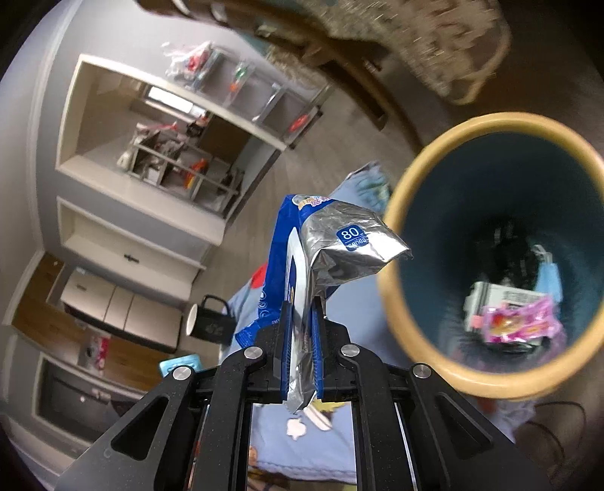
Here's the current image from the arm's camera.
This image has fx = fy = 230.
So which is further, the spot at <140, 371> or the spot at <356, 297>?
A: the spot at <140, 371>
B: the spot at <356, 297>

A: the spot at <140, 371>

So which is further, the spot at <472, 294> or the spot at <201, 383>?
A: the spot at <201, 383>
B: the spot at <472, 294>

B: the spot at <472, 294>

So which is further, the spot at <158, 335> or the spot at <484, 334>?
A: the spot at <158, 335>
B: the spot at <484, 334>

A: the spot at <158, 335>

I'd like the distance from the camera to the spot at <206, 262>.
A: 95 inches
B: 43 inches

A: 95 inches

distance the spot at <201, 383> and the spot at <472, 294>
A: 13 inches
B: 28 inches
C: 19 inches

A: 13 inches

